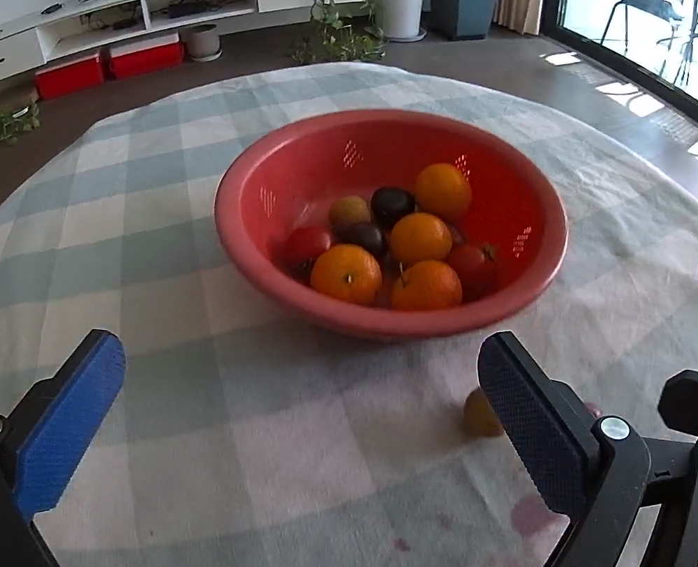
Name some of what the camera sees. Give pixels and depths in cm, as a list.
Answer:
- yellowish fruit (477, 414): 18.6 cm
- red colander bowl (244, 176): 24.0 cm

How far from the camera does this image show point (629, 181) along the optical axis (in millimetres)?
340

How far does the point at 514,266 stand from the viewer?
231 millimetres

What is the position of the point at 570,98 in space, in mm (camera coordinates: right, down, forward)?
(975, -737, 1545)

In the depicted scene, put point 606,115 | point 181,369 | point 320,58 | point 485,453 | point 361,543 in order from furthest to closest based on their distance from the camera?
point 320,58 > point 606,115 > point 181,369 > point 485,453 > point 361,543

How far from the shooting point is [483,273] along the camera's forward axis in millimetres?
229

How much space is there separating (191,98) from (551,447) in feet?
1.592

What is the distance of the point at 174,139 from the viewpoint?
370 millimetres

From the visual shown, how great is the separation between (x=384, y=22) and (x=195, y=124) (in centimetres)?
183.2

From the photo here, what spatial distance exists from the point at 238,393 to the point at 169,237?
133 mm

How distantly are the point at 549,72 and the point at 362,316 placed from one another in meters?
2.079

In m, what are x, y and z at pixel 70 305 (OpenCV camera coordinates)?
(-0.173, 0.020, 0.231)

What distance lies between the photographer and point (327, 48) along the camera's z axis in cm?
169.0

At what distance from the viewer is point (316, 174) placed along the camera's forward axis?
291 mm

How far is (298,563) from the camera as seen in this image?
15.4cm

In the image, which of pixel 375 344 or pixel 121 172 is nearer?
pixel 375 344

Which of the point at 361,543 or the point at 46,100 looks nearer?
the point at 361,543

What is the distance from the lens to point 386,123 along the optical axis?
29.3 cm
